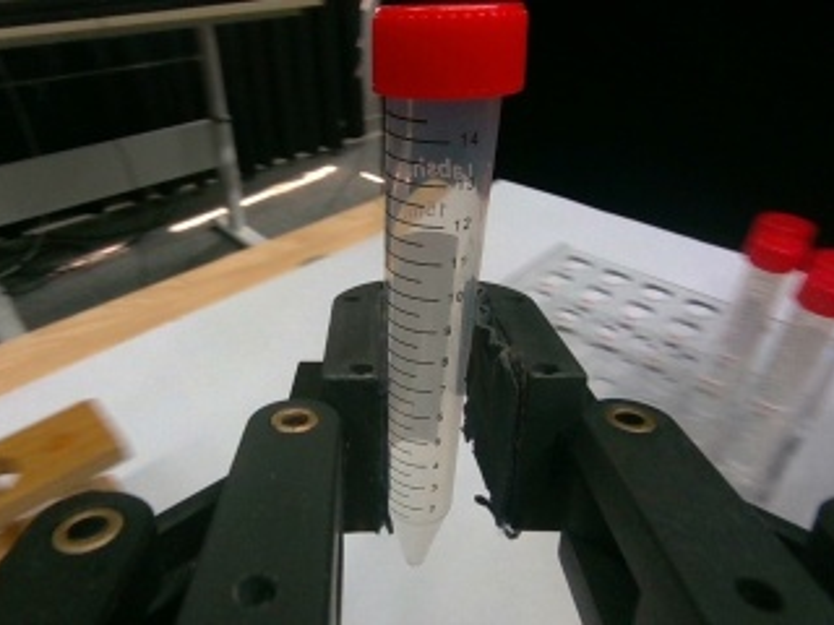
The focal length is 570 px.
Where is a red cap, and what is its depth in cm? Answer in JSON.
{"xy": [446, 45], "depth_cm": 6.4}
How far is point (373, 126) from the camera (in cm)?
275.1
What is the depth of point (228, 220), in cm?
188.0
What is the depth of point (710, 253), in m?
0.487
